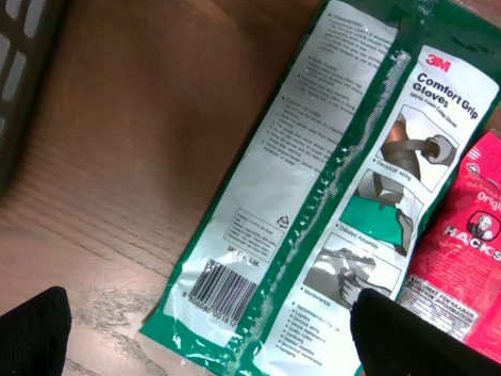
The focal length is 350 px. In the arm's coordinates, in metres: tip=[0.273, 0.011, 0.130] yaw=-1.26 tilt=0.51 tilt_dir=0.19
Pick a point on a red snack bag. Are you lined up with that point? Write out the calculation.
Red snack bag: at (474, 291)
Spot straight below the gripper: (193, 246)
Offset right in the image ≈ 0.173 m
Offset up in the image ≈ -0.024 m
Image right, in the arm's axes = (cos(yaw), sin(yaw)) = (cos(-1.26), sin(-1.26)) = (0.306, -0.952)
Image up, in the arm's axes = (-sin(yaw), cos(yaw)) = (0.952, 0.306)
Move = offset right × image right + offset up × image up = 0.173 × (0.306, -0.952) + (-0.024) × (0.952, 0.306) = (0.030, -0.172) m
Target = tip + move = (0.273, 0.011) + (0.030, -0.172) = (0.303, -0.161) m
Distance to move = √(0.030² + (-0.172)²) = 0.175 m
Lined up (within 0.02 m)? 0.175 ≥ 0.02, so no
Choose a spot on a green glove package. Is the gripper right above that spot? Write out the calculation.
Green glove package: at (403, 67)
Spot straight below the gripper: (193, 246)
Offset right in the image ≈ 0.137 m
Offset up in the image ≈ 0.120 m
Image right, in the arm's axes = (cos(yaw), sin(yaw)) = (cos(-1.26), sin(-1.26)) = (0.306, -0.952)
Image up, in the arm's axes = (-sin(yaw), cos(yaw)) = (0.952, 0.306)
Move = offset right × image right + offset up × image up = 0.137 × (0.306, -0.952) + 0.120 × (0.952, 0.306) = (0.156, -0.094) m
Target = tip + move = (0.273, 0.011) + (0.156, -0.094) = (0.429, -0.083) m
Distance to move = √(0.156² + (-0.094)²) = 0.182 m
Lined up (within 0.02 m)? 0.182 ≥ 0.02, so no
